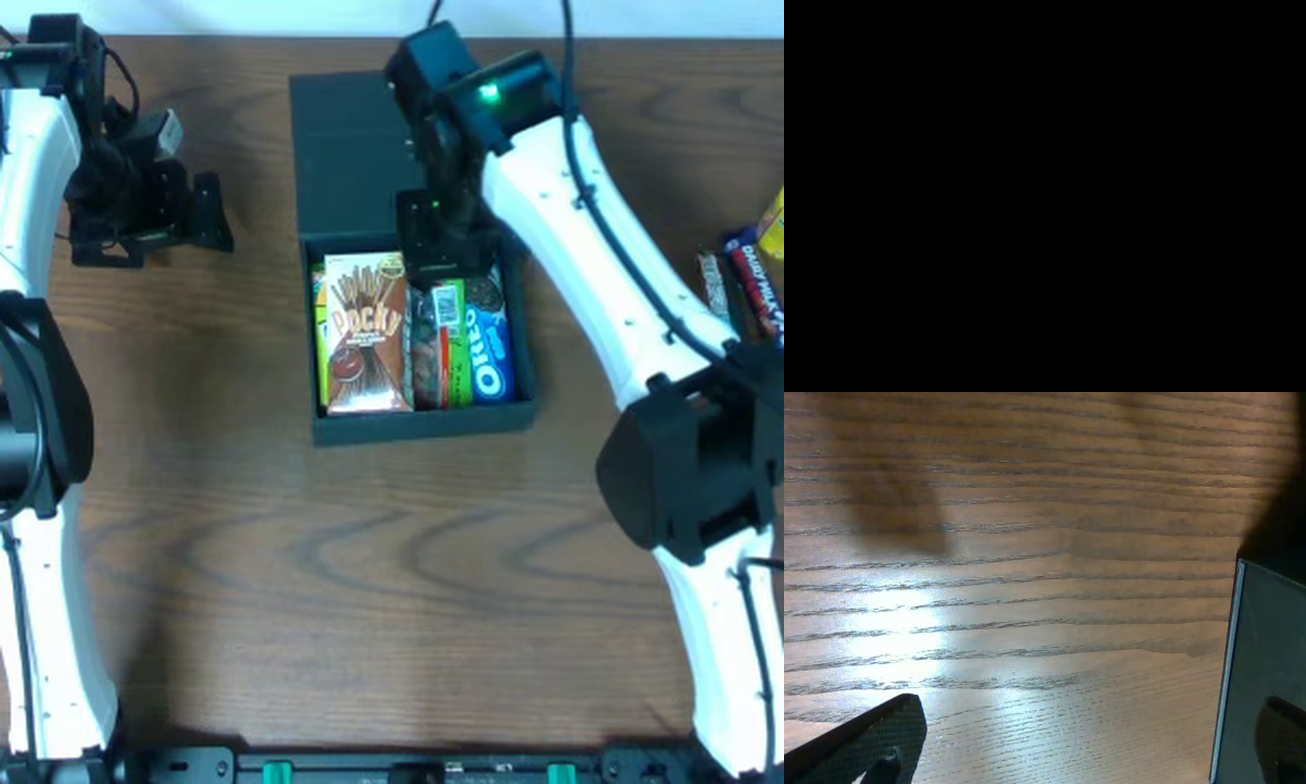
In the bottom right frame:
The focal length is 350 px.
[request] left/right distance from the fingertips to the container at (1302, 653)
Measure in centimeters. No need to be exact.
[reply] Roughly 10 cm right for the container at (1302, 653).
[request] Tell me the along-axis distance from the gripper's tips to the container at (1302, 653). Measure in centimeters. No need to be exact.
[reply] 6 cm along the approach axis.
